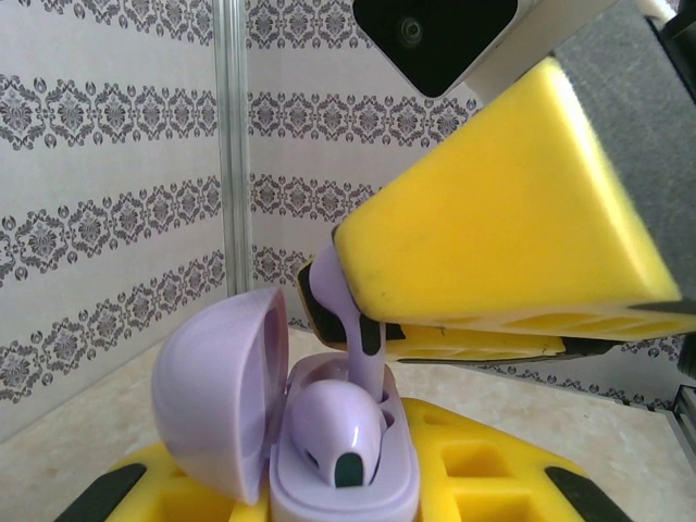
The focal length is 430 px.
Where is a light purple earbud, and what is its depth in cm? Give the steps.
Pixel: (327, 280)
Endpoints: (322, 250), (382, 387)
Apparent size = √((382 - 322)² + (387 - 250)²) = 150 px
Real size ≈ 2.5 cm
Depth = focal length × real size / apparent size = 430 × 2.5 / 150 = 7.2 cm
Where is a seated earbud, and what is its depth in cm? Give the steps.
Pixel: (337, 421)
Endpoints: (324, 481), (346, 382)
Apparent size = √((346 - 324)² + (481 - 382)²) = 101 px
Real size ≈ 1.4 cm
Depth = focal length × real size / apparent size = 430 × 1.4 / 101 = 6.0 cm
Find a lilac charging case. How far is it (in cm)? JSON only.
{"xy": [223, 390], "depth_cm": 5.2}
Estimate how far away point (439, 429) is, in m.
0.073
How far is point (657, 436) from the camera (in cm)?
50.5
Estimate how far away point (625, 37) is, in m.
0.064
